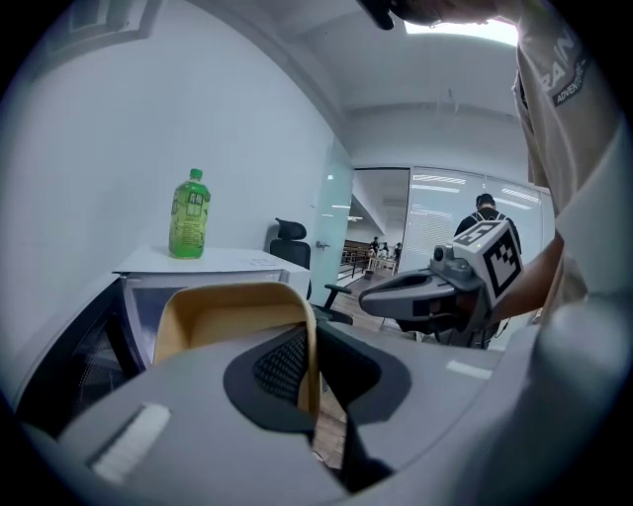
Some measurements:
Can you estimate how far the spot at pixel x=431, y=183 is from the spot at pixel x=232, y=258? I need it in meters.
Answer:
2.545 meters
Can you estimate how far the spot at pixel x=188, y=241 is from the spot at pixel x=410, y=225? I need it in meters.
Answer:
2.336 meters
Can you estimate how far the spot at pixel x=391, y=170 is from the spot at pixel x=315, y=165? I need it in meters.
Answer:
1.532 meters
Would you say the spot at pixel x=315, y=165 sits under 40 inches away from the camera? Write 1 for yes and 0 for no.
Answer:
0
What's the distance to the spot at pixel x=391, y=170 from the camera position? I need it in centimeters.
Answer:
216.4 centimeters
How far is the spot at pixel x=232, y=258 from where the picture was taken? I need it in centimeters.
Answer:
37.4 centimeters
